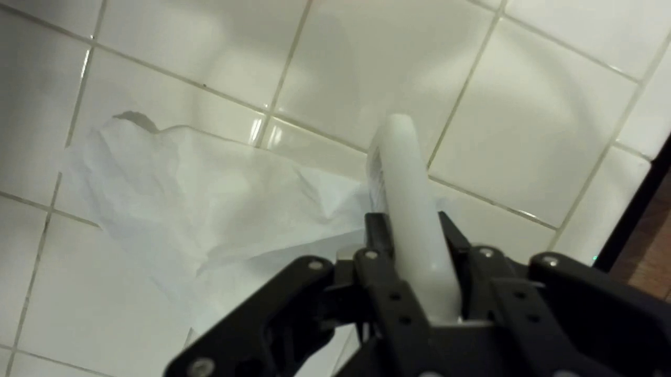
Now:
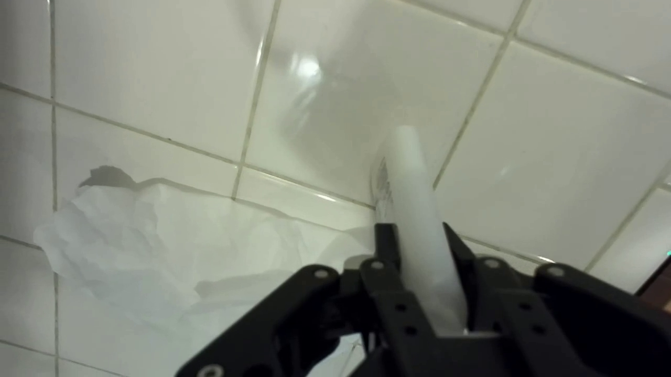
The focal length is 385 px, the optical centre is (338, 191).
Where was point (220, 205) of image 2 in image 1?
[244, 154]
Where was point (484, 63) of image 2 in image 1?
[480, 33]
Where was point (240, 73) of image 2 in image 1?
[281, 27]
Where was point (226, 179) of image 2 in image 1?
[253, 128]
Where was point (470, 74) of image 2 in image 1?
[470, 41]
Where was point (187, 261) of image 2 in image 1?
[203, 212]
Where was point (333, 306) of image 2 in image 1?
on the gripper
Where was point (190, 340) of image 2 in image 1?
[184, 316]
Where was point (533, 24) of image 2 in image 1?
[515, 5]
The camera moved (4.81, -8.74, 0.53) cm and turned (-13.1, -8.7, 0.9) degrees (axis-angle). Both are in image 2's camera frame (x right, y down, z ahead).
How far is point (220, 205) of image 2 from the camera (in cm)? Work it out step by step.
In image 1: (244, 154)
Lens distortion: small
Corrected for the turn = (244, 154) rotated by (13.1, 8.7, -0.9) degrees = (300, 65)
Parallax in y = 65 - 205 = -140 px
Pixels from centre = 65 - 191 = -126 px
Depth = (focal length * move down - pixels from centre * move ahead) / parallax = (385 * (-8.74) - (-126) * 0.53) / (-140) = (-3364.9 - (-66.78)) / (-140) = -3298.12 / (-140) = 23.6 cm
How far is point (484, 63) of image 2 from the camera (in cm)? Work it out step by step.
In image 1: (480, 33)
Lens distortion: small
Corrected for the turn = (480, 33) rotated by (13.1, 8.7, -0.9) degrees = (574, -105)
Parallax in y = -105 - 63 = -168 px
Pixels from centre = -105 - 191 = -296 px
Depth = (focal length * move down - pixels from centre * move ahead) / parallax = (385 * (-8.74) - (-296) * 0.53) / (-168) = (-3364.9 - (-156.88)) / (-168) = -3208.02 / (-168) = 19.1 cm
